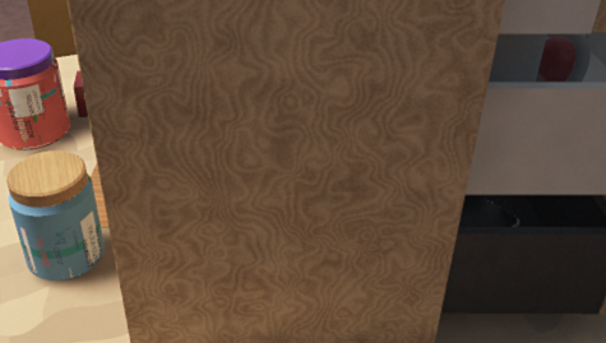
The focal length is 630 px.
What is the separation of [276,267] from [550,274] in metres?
0.21

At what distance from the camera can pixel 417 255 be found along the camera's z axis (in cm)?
44.9

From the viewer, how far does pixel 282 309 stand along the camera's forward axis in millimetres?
477

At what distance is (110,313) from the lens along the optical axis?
0.53 meters

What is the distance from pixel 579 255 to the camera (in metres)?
0.49

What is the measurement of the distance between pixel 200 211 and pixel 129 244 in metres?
0.06

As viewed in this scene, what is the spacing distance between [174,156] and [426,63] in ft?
0.54

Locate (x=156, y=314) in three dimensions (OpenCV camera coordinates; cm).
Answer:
(-11.1, 10.8, 47.7)

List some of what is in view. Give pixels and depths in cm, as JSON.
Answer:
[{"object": "ball", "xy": [556, 59], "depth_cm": 55.6}, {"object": "jar", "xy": [23, 93], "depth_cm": 67.6}]

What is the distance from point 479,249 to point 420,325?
0.07m

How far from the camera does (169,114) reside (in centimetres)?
37.4

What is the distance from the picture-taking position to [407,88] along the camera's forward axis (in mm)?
370

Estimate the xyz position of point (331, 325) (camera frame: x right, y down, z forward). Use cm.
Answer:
(2.1, 11.7, 49.0)

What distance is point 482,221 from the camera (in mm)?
600

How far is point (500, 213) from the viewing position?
610 millimetres
